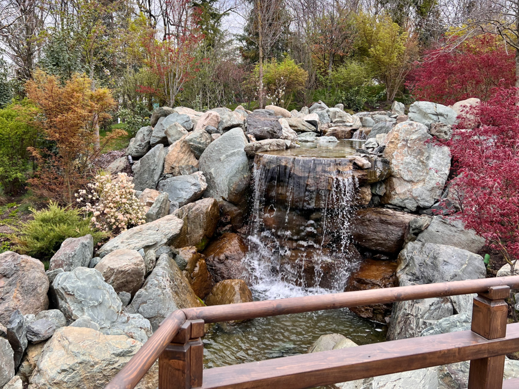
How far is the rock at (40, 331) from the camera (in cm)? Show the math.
Edges: (26, 329), (55, 329)
Physical span: about 26.2 cm
Span in pixels = 55 - 26 = 29 px
Focal length: about 340 px
Distance from the camera = focal length * physical span / span in pixels = 340 * 26.2 / 29 = 307.2 cm
